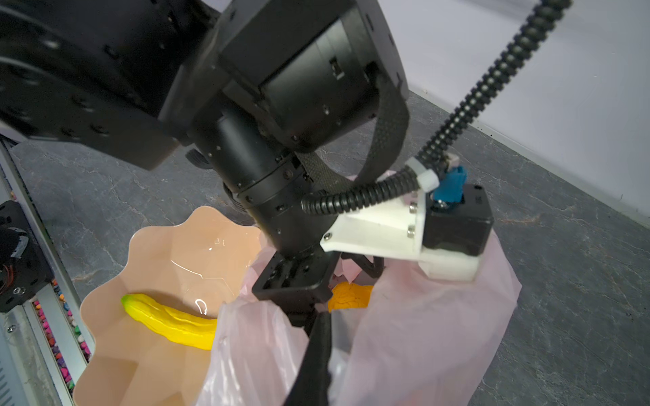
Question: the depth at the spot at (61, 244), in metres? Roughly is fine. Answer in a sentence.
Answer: The depth of the spot at (61, 244) is 0.40 metres.

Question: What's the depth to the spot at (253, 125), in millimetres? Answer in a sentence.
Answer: In this image, the depth of the spot at (253, 125) is roughly 114 millimetres.

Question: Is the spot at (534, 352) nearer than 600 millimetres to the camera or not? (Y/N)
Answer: Y

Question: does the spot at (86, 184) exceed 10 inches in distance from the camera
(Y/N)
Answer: Y

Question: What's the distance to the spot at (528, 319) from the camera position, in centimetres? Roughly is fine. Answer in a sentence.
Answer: The range from the camera to the spot at (528, 319) is 33 centimetres.

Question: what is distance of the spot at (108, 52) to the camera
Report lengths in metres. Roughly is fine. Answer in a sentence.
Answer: From the viewpoint of this photo, the spot at (108, 52) is 0.08 metres away.

